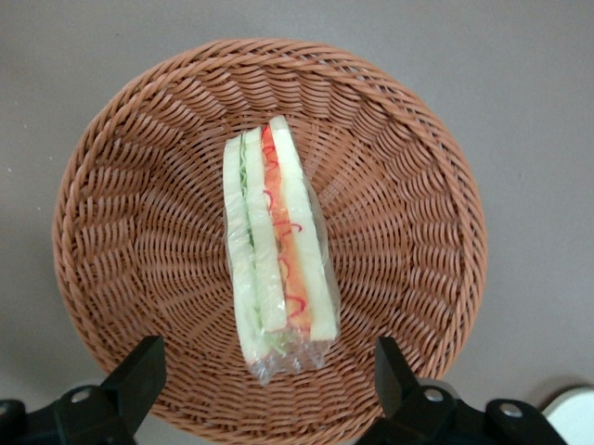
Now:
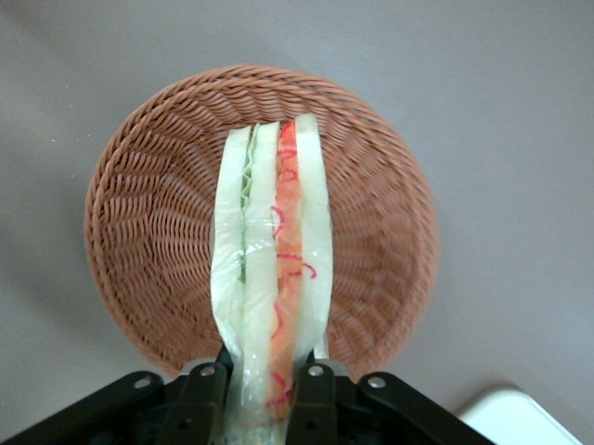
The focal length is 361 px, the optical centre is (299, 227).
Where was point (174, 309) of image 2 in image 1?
[178, 348]
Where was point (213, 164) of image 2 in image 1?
[200, 171]
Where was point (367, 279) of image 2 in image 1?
[398, 281]
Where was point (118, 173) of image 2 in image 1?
[87, 196]
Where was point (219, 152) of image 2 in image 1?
[207, 155]
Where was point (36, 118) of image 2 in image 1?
out of view
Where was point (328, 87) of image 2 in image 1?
[327, 53]
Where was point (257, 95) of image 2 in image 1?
[242, 77]
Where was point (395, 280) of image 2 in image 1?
[434, 277]
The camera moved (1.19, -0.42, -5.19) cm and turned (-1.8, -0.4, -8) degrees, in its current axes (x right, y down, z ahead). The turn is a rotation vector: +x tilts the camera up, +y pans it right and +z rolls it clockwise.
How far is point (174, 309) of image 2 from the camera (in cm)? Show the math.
Same point in image 1: (178, 348)
Lens distortion: small
Corrected for the turn = (178, 348) rotated by (1.8, 0.4, 8) degrees = (167, 318)
Disparity in y = 318 − 309 = 9 px, too small to triangulate
Depth by eye ≈ 35.5 cm
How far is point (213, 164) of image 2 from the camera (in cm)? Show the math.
Same point in image 1: (200, 171)
Lens distortion: small
Corrected for the turn = (200, 171) rotated by (1.8, 0.4, 8) degrees = (212, 146)
Disparity in y = 146 − 164 = -18 px
Pixels from centre = 146 − 227 = -81 px
Depth = (focal length × move down − pixels from centre × move ahead) / disparity = (361 × (-0.42) − (-81) × (-5.19)) / (-18) = (-151.62 − 420.39) / (-18) = -572.01 / (-18) = 31.8 cm
